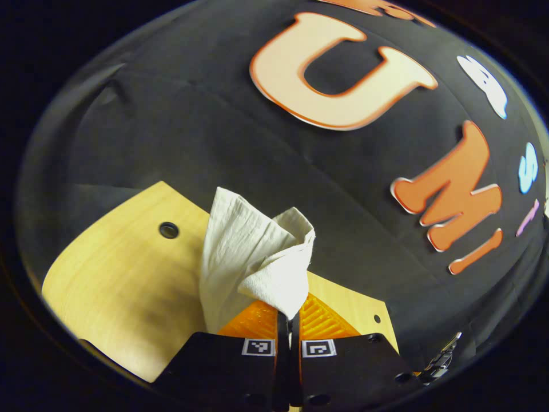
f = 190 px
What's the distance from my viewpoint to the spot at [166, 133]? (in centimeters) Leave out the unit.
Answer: 25.0
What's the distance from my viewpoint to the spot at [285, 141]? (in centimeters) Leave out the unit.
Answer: 24.8
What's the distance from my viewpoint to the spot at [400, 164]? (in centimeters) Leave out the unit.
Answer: 23.8
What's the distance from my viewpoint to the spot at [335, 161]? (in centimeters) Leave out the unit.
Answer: 25.4
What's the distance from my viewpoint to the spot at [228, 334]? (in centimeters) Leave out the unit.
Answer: 6.9
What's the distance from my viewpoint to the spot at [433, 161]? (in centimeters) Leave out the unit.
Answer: 21.9
